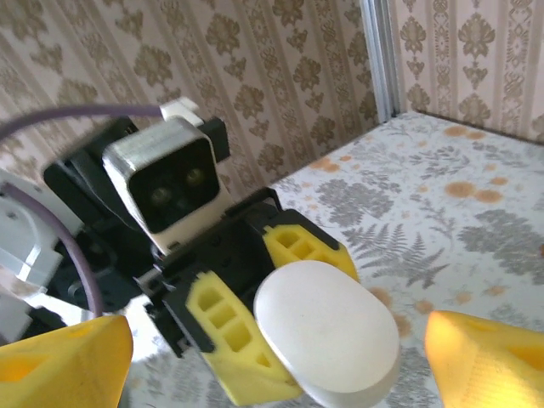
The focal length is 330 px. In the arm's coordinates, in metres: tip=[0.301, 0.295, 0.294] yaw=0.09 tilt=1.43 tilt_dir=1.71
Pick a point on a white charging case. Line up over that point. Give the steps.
White charging case: pixel (333, 335)
Spot straight below the gripper: (300, 369)
Error right in the image ≈ 0.012 m
Error up in the image ≈ 0.009 m
Image right, in the arm's axes = (cos(yaw), sin(yaw)) = (cos(0.09), sin(0.09)) = (0.996, 0.090)
Image up, in the arm's axes = (-sin(yaw), cos(yaw)) = (-0.090, 0.996)
Move = error right × image right + error up × image up = 0.012 × (0.996, 0.090) + 0.009 × (-0.090, 0.996) = (0.011, 0.010) m
Goal = tip + move = (0.301, 0.295) + (0.011, 0.010) = (0.312, 0.305) m
Length of the move = √(0.011² + 0.010²) = 0.015 m
Lined up before the move (within 0.02 m)? 0.015 < 0.02, so yes
